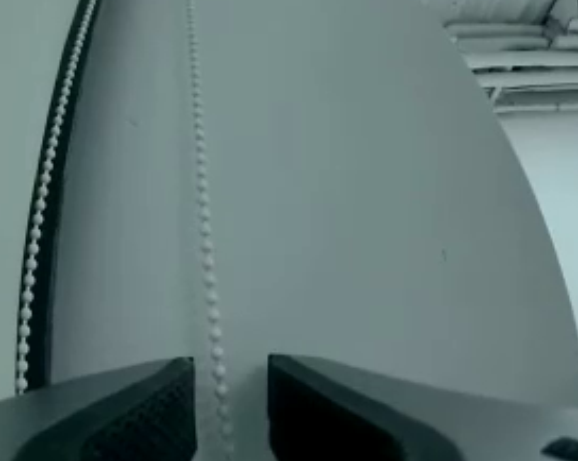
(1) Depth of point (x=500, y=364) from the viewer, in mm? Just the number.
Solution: 130
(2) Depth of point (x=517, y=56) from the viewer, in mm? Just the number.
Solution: 1574
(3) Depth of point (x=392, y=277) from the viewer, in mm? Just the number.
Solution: 134
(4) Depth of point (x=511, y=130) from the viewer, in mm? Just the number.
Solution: 1974
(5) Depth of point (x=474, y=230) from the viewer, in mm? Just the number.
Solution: 140
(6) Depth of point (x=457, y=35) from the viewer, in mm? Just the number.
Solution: 1634
